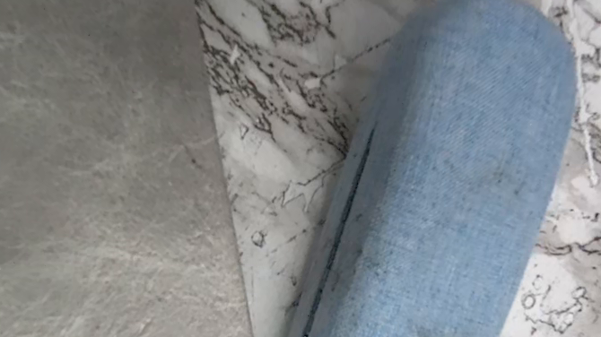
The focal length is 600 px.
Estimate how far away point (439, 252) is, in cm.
16.0
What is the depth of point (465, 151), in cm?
15.5
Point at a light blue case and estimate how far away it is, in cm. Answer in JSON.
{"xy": [446, 179], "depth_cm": 15.4}
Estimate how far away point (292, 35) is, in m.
0.17
